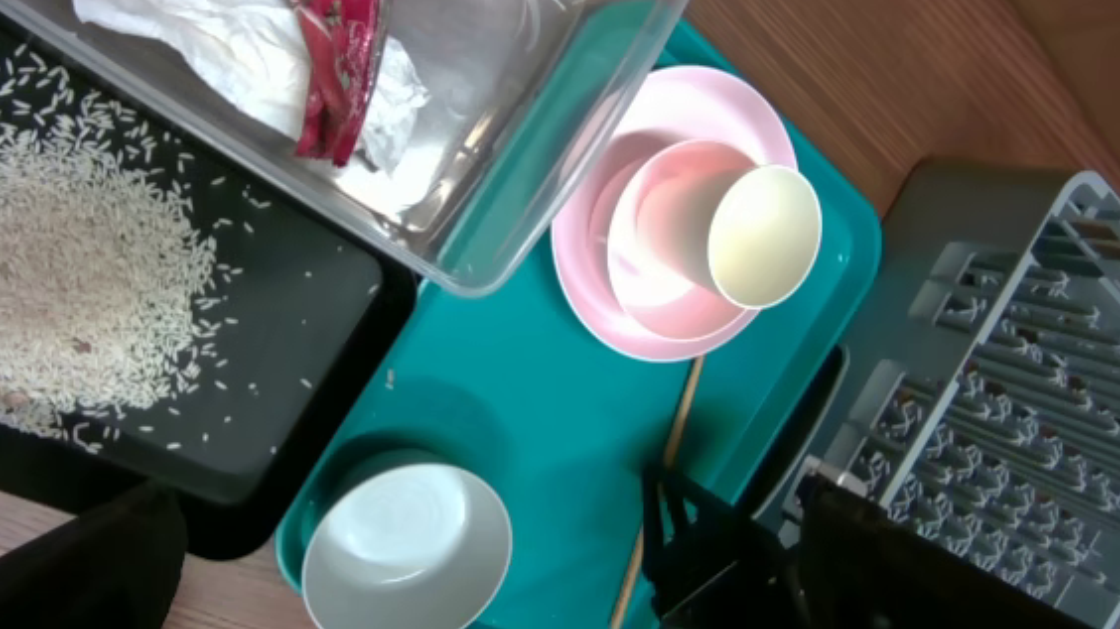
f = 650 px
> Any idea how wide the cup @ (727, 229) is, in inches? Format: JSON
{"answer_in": 2.6}
